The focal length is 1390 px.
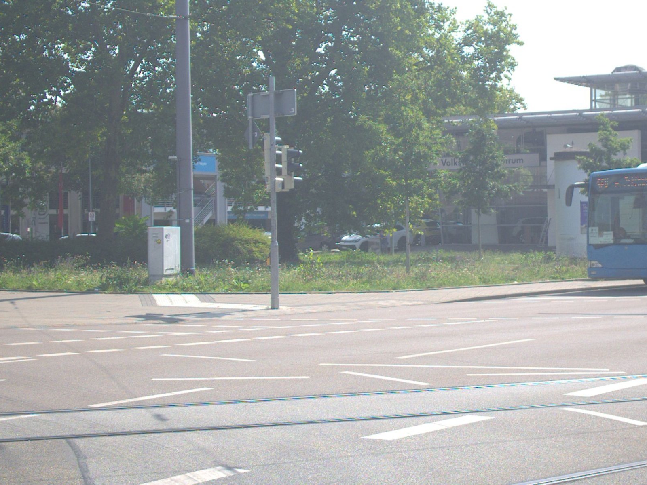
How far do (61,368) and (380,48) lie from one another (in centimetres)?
4340

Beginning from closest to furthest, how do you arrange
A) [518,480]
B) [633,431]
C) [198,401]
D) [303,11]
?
[518,480]
[633,431]
[198,401]
[303,11]

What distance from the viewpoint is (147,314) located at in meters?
24.6

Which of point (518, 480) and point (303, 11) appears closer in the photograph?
point (518, 480)

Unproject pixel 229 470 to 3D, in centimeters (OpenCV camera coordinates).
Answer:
(-58, 139, 852)

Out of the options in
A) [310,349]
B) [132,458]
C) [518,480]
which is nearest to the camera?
[518,480]

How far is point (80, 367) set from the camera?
14.4 metres

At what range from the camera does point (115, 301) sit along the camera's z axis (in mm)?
27353

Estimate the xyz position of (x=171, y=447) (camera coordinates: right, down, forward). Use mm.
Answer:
(-1036, 1389, 9476)

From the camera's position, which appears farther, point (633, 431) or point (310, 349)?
point (310, 349)

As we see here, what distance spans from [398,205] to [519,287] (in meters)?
24.0

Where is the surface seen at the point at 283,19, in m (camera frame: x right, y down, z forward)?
(-1.50, -8.36, 52.30)

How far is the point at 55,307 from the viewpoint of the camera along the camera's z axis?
26077 mm

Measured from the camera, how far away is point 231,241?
188 ft

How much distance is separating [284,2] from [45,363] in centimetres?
3059

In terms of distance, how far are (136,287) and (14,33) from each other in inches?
648

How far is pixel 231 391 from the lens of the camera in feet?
41.1

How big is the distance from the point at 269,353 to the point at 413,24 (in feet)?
112

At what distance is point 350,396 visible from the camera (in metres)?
12.3

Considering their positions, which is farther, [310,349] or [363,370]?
[310,349]

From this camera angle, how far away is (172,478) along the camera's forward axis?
825 cm

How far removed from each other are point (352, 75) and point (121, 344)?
32.3 meters

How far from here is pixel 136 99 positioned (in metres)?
48.6
